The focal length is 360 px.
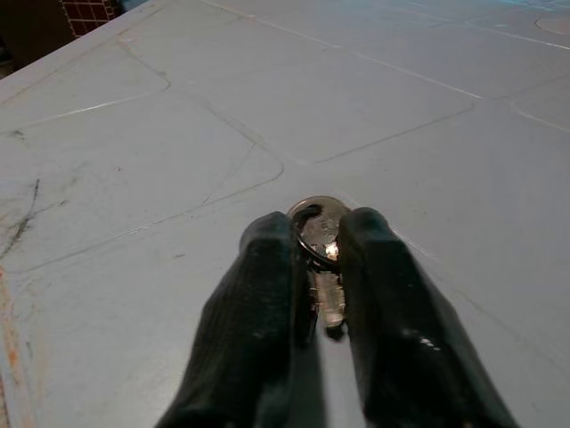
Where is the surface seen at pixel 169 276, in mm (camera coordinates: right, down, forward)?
(-34, 20, 106)

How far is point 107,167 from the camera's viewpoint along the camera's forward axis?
0.15 meters

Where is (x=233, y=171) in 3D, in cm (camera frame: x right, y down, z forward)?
(-2.1, -1.5, 14.5)

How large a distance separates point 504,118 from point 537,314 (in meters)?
0.12

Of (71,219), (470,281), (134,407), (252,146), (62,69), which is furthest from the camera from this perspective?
(62,69)

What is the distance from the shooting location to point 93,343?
0.299 feet

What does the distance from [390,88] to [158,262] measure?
0.522 feet

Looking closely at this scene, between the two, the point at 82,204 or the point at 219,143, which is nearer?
the point at 82,204

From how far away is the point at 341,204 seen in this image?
12.7cm

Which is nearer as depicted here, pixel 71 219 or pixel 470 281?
pixel 470 281

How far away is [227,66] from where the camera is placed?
0.23m

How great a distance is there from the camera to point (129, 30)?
11.45 inches

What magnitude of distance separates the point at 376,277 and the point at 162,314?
0.06 meters

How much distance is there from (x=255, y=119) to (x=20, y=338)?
12.8 cm

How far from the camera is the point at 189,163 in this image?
150 millimetres

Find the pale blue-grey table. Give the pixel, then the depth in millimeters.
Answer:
(179, 134), 168 millimeters

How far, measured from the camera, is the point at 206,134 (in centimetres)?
16.8

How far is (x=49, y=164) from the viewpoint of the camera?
0.496ft
